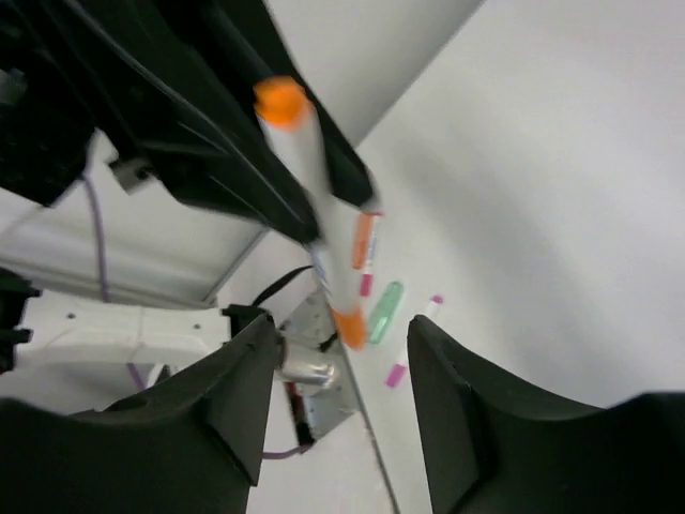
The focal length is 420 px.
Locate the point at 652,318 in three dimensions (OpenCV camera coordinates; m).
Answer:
(0.246, 0.046, 0.339)

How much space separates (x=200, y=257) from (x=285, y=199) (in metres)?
0.814

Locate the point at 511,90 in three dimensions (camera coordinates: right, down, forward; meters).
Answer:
(0.194, -0.207, 0.504)

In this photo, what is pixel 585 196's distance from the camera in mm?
406

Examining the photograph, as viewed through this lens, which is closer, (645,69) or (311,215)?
(311,215)

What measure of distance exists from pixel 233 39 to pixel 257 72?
0.47 inches

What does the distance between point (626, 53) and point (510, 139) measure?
133mm

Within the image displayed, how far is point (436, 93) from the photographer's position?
1.953ft

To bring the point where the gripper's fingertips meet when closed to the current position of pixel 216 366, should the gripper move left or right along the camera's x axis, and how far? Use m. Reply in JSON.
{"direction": "left", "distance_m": 0.028}

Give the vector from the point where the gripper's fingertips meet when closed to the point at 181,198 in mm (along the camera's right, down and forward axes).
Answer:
(-60, -45, 8)

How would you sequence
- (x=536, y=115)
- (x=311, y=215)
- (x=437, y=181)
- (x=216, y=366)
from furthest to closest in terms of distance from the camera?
(x=437, y=181) → (x=536, y=115) → (x=311, y=215) → (x=216, y=366)

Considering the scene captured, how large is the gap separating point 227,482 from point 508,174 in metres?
0.463

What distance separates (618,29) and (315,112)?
0.466m

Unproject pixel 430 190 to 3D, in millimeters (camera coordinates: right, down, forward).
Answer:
(105, -94, 552)

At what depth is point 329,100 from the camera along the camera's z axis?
2.338ft

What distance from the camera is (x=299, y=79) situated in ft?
0.399

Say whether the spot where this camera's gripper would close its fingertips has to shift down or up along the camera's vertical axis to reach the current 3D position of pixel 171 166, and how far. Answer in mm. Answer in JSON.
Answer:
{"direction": "up", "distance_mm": 57}

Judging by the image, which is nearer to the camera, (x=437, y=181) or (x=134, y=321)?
(x=134, y=321)

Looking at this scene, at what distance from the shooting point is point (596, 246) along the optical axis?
1.265 ft

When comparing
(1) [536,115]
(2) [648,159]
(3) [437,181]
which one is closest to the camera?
(2) [648,159]

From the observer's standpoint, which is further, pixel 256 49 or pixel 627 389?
pixel 627 389

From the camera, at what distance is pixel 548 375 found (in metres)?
0.384

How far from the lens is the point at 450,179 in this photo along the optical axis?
0.534 m

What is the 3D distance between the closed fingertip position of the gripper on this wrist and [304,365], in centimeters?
42.2

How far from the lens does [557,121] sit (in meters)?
0.450

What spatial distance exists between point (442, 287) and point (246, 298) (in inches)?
16.63

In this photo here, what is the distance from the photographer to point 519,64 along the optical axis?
50.6cm
